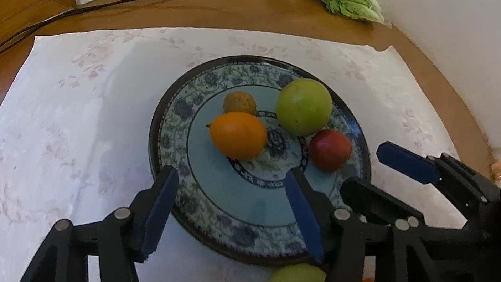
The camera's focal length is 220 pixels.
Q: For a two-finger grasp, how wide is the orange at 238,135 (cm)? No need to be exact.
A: 4 cm.
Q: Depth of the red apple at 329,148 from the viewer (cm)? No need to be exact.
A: 14 cm.
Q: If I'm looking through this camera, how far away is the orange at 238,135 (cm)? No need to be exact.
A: 14 cm.
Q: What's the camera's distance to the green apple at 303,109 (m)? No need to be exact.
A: 0.15 m.
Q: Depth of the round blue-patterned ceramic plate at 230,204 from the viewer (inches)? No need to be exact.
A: 5 in.
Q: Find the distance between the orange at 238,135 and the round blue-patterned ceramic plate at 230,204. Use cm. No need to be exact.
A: 5 cm.
